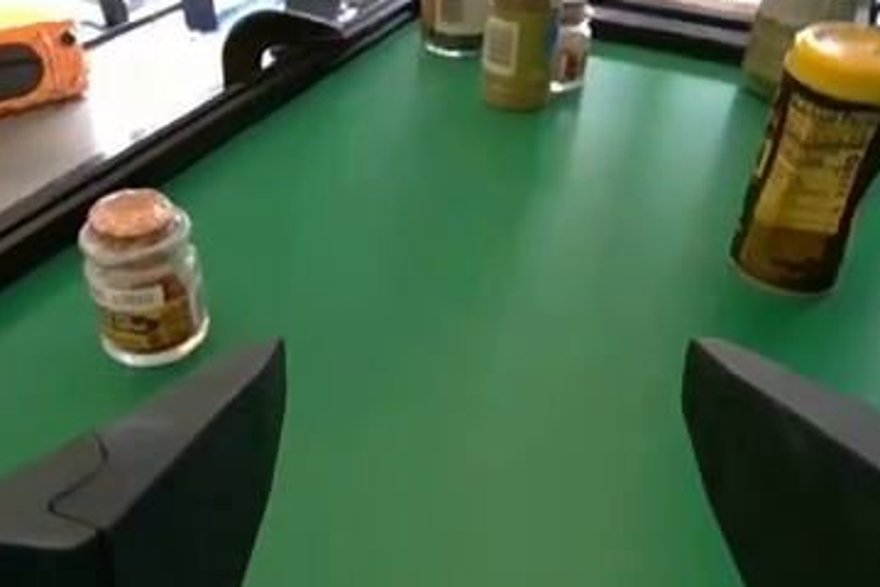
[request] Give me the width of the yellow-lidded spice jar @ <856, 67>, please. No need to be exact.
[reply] 5 cm wide.
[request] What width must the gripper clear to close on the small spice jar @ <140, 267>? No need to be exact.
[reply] Maybe 4 cm.
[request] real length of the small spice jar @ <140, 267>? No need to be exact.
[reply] Approximately 7 cm.
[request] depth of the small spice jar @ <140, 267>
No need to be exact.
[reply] Roughly 28 cm from the viewpoint.
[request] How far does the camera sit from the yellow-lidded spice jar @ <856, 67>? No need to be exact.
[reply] 29 cm.
